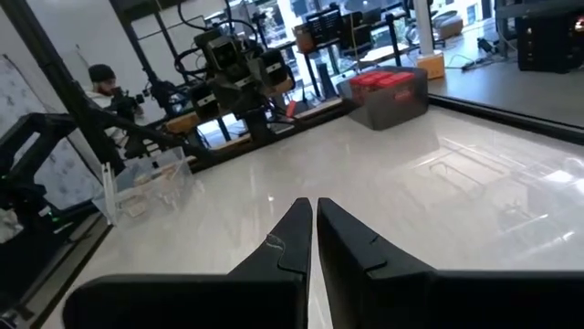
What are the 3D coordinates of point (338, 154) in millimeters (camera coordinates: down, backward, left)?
(-15, -567, -91)

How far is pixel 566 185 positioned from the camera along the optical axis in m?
0.310

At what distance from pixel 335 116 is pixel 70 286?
0.639 metres

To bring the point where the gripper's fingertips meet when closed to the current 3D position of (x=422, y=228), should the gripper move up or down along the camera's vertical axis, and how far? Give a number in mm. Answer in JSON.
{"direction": "down", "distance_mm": 53}

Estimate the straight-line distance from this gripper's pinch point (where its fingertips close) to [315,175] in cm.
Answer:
41.7

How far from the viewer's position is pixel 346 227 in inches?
3.21

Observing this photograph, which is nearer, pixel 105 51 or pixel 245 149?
pixel 245 149

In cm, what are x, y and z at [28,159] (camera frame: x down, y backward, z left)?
(-0.8, -71.8, 64.1)

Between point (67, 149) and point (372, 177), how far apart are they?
12.030 feet

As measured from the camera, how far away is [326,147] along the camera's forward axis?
2.047ft

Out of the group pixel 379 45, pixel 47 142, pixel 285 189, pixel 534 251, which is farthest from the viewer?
pixel 379 45

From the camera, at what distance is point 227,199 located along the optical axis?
554mm

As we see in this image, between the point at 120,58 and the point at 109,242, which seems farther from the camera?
the point at 120,58

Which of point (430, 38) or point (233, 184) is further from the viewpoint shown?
point (430, 38)

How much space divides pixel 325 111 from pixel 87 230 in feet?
2.064

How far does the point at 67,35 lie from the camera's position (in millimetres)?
3153

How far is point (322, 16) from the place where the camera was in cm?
361.5

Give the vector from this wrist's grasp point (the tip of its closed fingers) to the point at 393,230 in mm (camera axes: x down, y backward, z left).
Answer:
(58, -226, -105)

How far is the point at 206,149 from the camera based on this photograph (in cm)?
76.0

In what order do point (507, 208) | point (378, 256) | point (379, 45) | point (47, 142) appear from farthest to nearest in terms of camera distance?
1. point (379, 45)
2. point (47, 142)
3. point (507, 208)
4. point (378, 256)

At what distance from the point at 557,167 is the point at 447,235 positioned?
16.4cm

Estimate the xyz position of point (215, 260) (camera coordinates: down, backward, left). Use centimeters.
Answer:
(13.0, -39.5, 10.0)

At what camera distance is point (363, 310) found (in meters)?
0.064

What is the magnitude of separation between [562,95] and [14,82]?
471.4cm

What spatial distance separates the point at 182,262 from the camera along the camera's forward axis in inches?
16.42

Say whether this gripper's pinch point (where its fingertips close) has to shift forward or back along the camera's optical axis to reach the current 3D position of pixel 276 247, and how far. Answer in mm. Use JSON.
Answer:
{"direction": "back", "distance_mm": 40}

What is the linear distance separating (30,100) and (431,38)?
14.231ft
